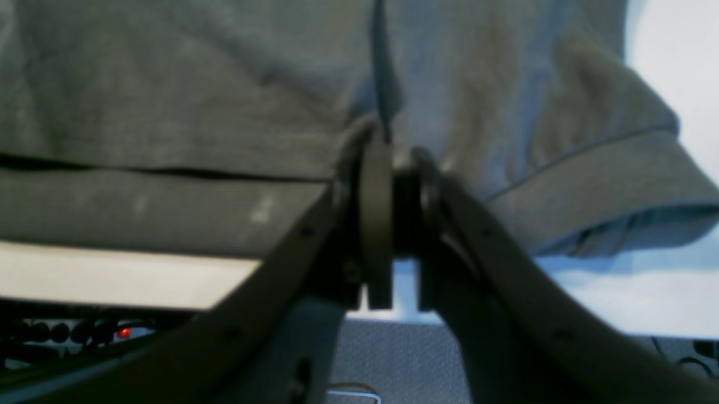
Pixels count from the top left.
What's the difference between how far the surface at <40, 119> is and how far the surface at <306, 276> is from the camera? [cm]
5.9 cm
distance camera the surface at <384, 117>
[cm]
13.0 cm
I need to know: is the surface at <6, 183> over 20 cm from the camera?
No
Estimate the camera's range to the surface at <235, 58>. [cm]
13.6 cm
